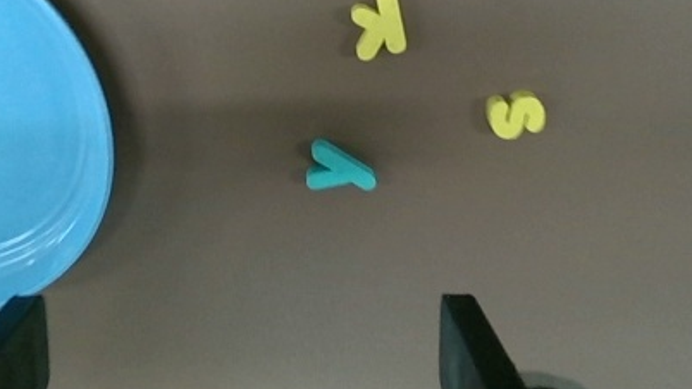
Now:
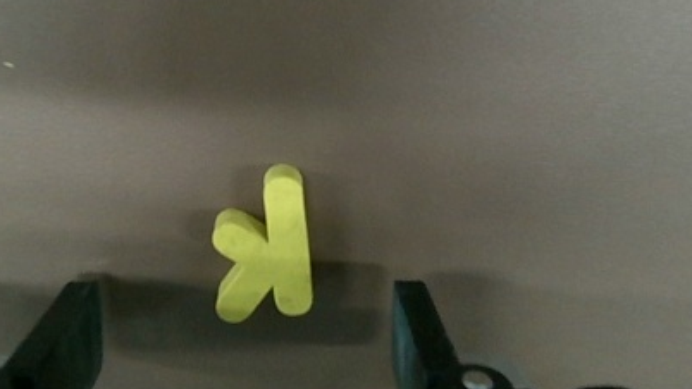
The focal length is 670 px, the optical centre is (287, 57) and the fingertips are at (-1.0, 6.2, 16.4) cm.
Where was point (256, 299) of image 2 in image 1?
[377, 46]
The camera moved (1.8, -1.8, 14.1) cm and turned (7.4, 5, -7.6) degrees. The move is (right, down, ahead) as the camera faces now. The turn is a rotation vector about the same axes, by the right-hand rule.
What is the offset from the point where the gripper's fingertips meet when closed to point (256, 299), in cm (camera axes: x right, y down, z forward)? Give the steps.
In image 1: (377, 46)
Lens distortion: small
Corrected for the turn = (377, 46) rotated by (-7.4, -5, 7.6) degrees = (313, 141)
Shift in y = 141 - 299 = -158 px
Pixels from centre = 141 - 57 = 84 px
Depth = (focal length * move down - pixels from centre * move ahead) / shift = (670 * (-1.8) - 84 * 14.1) / (-158) = (-1206 - 1184.4) / (-158) = -2390.4 / (-158) = 15.1 cm
Right of the camera = (x - centre x) * depth / focal length = (256 - 287) * 15.1 / 670 = -0.7 cm
Down from the camera = (y - centre y) * depth / focal length = (299 - 57) * 15.1 / 670 = 5.5 cm
From the fingertips = (right, down, depth) - fingertips = (-0.7, 5.5, 15.1) - (-1.0, 6.2, 16.4) = (0.3, -0.7, -1.3) cm
Between the fingers? yes
